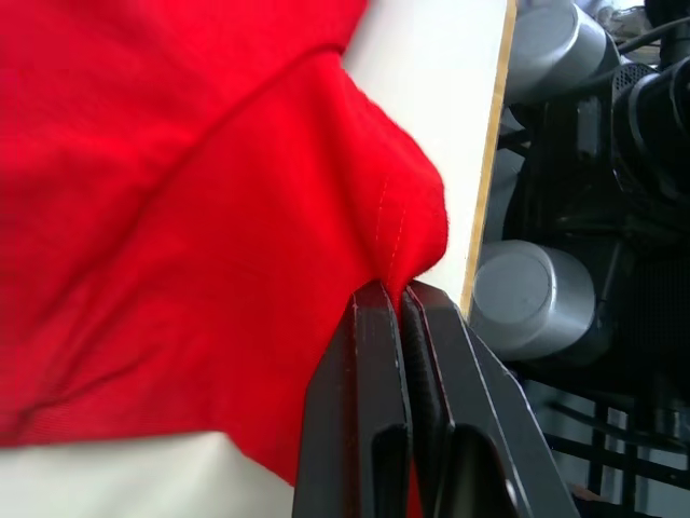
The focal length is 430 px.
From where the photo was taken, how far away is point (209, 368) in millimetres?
127

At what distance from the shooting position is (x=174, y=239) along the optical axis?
13.1 cm

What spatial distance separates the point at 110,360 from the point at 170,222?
4.4cm

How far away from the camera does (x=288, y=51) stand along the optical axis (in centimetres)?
13.5

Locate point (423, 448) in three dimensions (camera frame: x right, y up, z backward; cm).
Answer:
(1.1, -2.8, -6.2)

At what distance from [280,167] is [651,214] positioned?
286mm

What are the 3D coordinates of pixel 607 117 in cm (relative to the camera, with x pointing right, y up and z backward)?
(19.0, 10.2, -30.5)

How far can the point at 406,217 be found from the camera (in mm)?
90

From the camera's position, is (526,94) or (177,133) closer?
(177,133)

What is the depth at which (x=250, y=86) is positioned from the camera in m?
0.131

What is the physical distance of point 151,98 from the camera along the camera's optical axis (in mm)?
131

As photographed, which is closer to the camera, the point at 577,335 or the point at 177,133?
the point at 177,133

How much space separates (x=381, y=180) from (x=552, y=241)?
0.295 metres

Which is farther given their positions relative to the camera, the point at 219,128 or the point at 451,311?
the point at 219,128

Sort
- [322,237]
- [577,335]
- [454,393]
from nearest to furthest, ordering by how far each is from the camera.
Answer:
[454,393] → [322,237] → [577,335]

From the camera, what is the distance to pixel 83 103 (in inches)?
5.10

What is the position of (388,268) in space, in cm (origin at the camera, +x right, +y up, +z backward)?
(0.9, -0.2, -8.4)

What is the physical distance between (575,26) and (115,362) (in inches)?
15.38

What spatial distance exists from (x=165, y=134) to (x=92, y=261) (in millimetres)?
45

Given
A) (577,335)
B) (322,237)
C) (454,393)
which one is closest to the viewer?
(454,393)

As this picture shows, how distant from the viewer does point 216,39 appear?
0.132 m

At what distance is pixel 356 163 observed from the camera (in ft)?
0.337

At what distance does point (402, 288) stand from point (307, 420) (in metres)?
0.031
